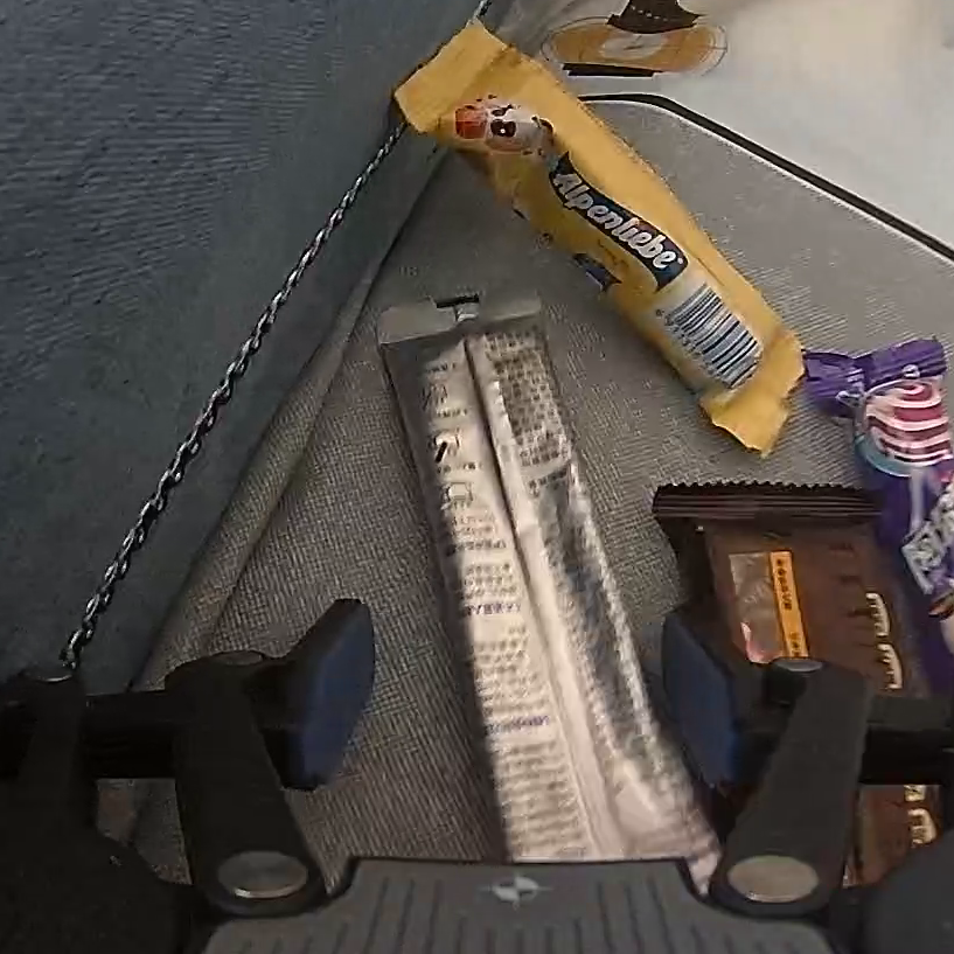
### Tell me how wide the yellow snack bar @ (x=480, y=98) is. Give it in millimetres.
Maybe 27 millimetres.

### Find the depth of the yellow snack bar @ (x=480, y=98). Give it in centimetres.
18.3 centimetres from the camera.

